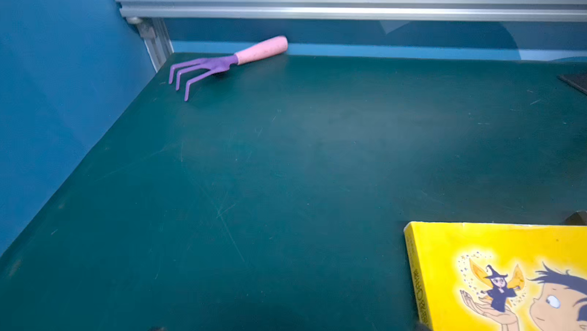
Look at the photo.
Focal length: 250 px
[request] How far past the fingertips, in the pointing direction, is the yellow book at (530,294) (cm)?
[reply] 5.0 cm.
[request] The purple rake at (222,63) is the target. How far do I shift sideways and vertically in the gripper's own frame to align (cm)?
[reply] Left: 10.1 cm, up: 6.4 cm.
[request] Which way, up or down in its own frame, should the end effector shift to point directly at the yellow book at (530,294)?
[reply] Down.
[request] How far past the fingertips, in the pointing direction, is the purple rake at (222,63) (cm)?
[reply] 33.9 cm.
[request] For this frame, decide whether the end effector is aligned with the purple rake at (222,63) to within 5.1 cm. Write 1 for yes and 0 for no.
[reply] 0
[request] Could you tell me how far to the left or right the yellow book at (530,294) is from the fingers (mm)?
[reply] Right: 161 mm.
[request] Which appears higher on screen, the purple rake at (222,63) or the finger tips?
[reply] The purple rake at (222,63).
